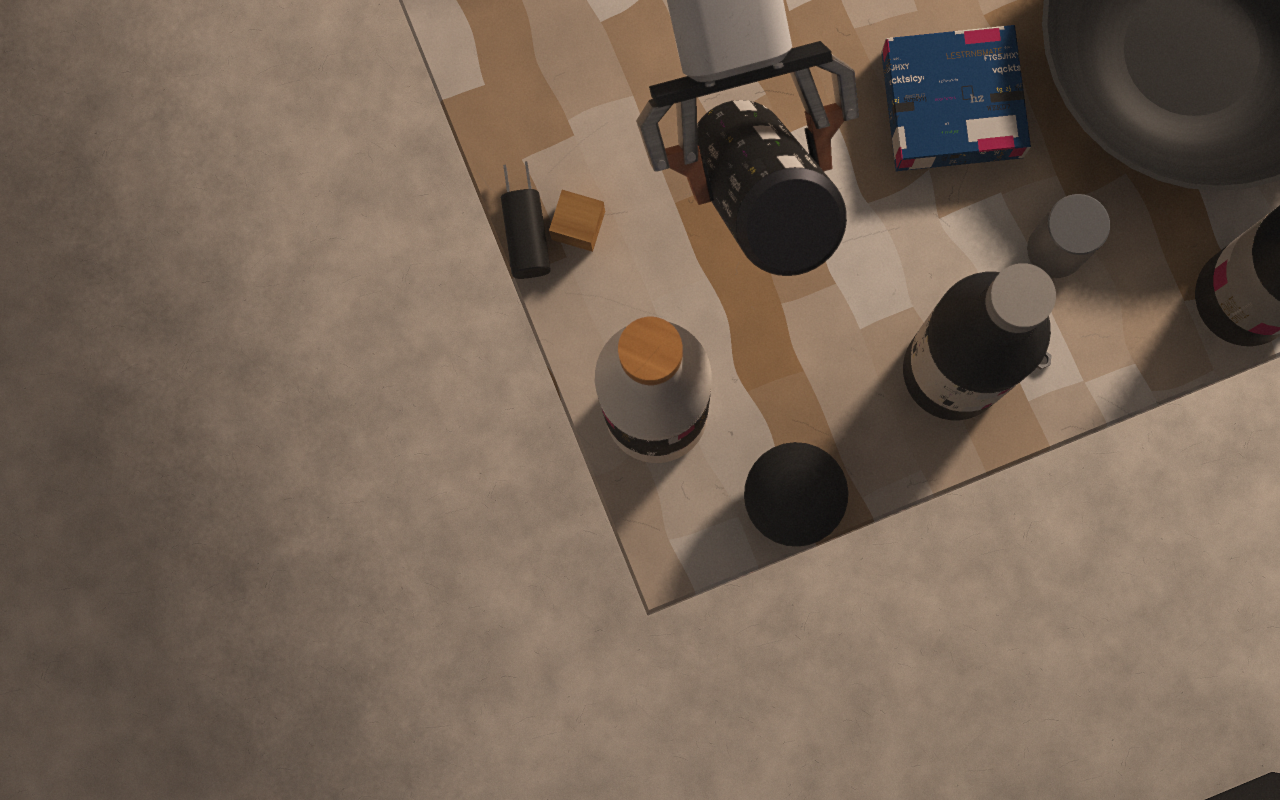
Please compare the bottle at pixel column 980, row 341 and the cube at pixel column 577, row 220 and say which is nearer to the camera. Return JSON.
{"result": "bottle"}
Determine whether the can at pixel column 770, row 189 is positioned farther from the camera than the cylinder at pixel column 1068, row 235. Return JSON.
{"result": false}
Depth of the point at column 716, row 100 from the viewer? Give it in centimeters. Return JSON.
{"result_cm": 115.8}
